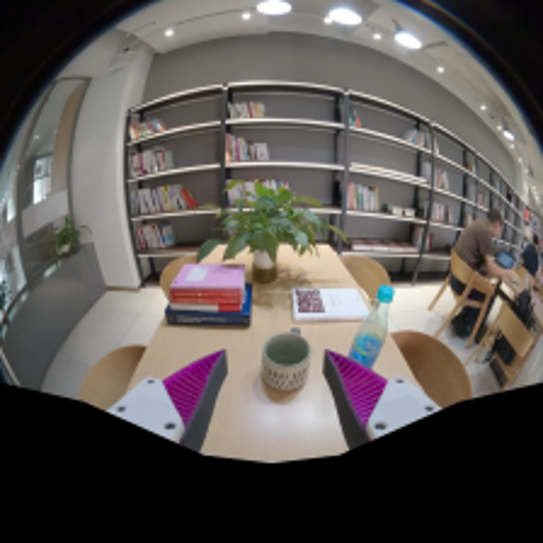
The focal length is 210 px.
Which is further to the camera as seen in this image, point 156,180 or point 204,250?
point 156,180

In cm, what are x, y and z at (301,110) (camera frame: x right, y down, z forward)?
(29.5, -161.0, 165.3)

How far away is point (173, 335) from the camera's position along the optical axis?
52.9 centimetres

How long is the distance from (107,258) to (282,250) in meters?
2.112

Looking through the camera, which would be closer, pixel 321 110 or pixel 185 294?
pixel 185 294

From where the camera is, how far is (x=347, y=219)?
2197mm

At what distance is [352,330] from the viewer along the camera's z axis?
55.9cm

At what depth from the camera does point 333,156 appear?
1872mm

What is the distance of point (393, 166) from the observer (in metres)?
1.863

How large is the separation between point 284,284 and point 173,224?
6.226 feet

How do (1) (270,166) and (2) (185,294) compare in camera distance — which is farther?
(1) (270,166)

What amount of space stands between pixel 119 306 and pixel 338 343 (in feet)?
7.298

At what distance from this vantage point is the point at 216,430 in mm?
299

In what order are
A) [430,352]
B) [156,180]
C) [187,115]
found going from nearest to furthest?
[430,352], [187,115], [156,180]

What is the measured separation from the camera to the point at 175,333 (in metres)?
0.538

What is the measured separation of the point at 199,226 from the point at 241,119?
1215mm

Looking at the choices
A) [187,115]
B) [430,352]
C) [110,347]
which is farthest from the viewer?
[187,115]

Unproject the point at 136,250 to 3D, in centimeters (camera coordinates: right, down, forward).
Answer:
(-149.7, -22.1, 199.0)

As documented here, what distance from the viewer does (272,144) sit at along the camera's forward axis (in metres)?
1.821

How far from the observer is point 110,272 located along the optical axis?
6.504 feet

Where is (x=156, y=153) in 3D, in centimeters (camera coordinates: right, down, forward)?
(-116.0, -116.8, 163.7)

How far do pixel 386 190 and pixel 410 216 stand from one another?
0.407 metres

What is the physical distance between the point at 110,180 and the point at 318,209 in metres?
2.126
